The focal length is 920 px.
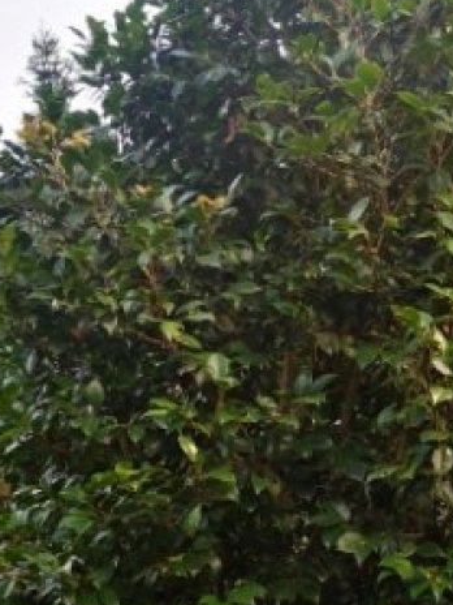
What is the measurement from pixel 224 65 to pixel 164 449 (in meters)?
1.29

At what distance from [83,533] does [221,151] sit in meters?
1.45

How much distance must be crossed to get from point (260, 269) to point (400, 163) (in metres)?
0.56

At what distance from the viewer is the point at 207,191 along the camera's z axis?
3.33 meters

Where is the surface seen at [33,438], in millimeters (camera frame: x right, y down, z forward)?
(-620, 441, 2982)

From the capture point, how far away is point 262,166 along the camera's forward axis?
10.5 feet

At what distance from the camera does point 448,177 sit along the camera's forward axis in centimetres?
283

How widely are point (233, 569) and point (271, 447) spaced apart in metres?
0.49

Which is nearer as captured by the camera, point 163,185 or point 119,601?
point 119,601

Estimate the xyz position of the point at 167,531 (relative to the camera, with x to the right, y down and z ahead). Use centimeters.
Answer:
(-18, 66, 263)

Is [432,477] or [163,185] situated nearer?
[432,477]

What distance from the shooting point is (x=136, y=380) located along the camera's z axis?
2912 mm

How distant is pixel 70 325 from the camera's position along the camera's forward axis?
114 inches

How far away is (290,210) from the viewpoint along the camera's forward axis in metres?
3.00

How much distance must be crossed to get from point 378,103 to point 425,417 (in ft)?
3.50

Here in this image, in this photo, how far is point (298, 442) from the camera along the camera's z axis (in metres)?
2.77

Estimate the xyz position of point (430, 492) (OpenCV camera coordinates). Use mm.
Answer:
(593, 548, 2589)

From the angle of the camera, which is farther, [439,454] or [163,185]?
[163,185]

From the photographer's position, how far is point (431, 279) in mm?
2835

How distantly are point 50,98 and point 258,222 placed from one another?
0.76 m

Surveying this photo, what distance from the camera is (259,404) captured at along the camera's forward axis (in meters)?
2.71
